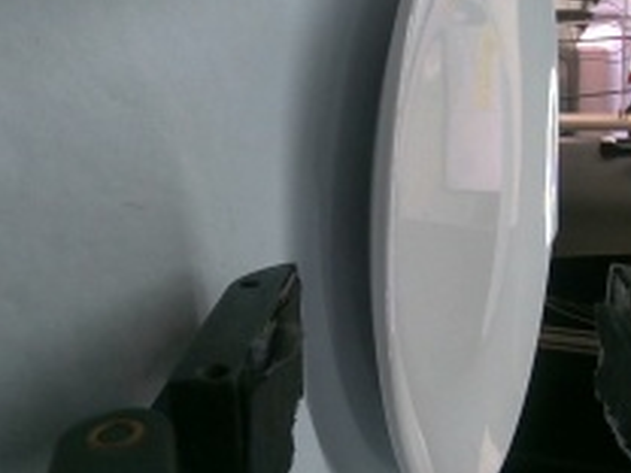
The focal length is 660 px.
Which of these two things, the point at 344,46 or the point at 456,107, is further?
the point at 456,107

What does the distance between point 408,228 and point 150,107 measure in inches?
3.54

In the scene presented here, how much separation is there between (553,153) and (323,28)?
178mm

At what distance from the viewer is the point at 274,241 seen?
5.13 inches

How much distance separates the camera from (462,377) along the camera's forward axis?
230mm

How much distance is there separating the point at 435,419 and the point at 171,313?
119 mm

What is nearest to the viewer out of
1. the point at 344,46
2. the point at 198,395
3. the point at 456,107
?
the point at 198,395

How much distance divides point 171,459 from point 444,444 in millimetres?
156

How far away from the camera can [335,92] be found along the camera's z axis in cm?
14.5

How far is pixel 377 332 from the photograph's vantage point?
0.476 feet

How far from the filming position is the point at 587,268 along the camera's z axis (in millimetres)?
1386

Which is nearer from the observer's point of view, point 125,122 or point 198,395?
point 198,395

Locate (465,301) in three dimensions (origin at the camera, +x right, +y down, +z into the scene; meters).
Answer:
(0.054, 0.023, 0.231)

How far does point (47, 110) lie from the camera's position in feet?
0.279

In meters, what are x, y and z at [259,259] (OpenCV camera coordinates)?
(-0.010, 0.004, 0.126)

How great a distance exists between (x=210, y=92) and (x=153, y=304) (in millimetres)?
35

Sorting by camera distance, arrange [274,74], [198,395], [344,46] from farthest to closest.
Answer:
1. [344,46]
2. [274,74]
3. [198,395]

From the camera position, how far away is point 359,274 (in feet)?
0.534

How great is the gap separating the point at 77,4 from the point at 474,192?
16.3 centimetres

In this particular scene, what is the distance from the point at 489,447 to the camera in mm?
233

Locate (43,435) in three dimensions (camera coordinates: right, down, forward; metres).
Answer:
(-0.035, 0.026, 0.088)

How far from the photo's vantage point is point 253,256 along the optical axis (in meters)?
0.125
